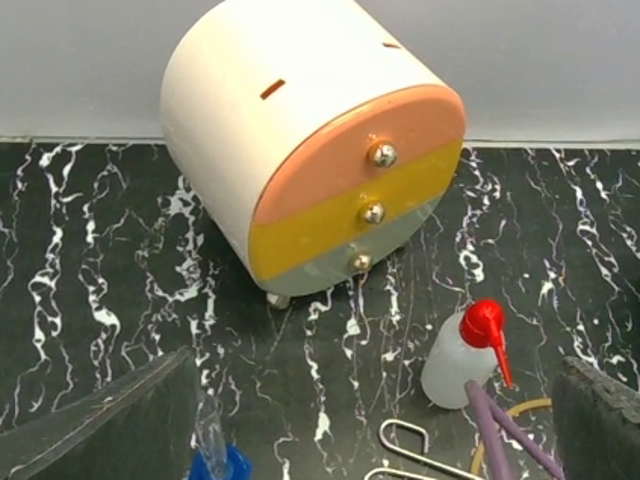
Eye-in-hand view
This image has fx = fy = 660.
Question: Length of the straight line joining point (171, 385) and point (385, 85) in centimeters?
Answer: Roughly 40.7 centimetres

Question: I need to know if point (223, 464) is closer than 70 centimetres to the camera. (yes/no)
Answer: Yes

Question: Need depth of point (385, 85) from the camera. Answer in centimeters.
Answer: Roughly 50.5 centimetres

